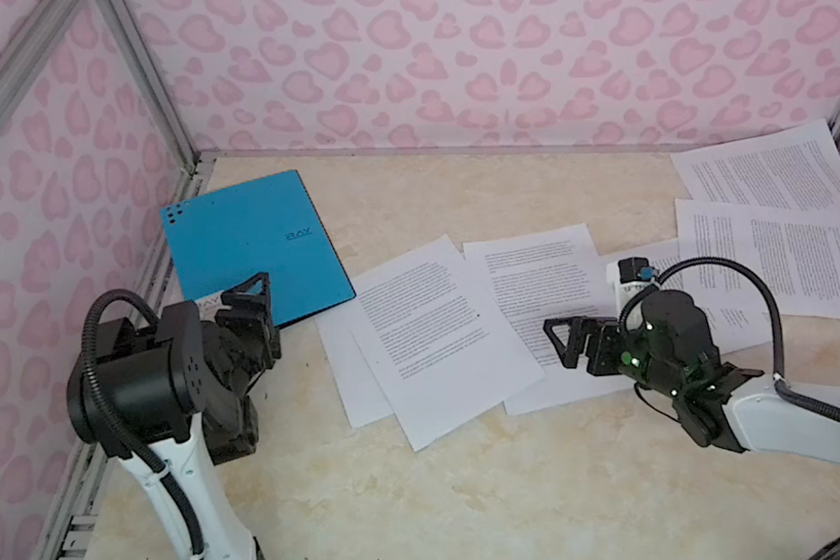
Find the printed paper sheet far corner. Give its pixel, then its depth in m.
(728, 171), 1.206 m
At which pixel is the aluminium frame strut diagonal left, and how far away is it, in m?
(21, 60), 0.787 m
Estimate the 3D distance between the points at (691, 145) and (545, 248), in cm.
37.8
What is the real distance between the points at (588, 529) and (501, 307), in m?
0.327
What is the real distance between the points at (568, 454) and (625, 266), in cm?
26.5
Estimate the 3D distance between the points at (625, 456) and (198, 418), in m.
0.546
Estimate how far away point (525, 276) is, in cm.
106.1
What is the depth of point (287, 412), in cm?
92.3
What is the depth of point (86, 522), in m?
0.849
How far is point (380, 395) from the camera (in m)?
0.932
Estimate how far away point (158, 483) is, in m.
0.570
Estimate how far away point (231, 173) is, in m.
1.212
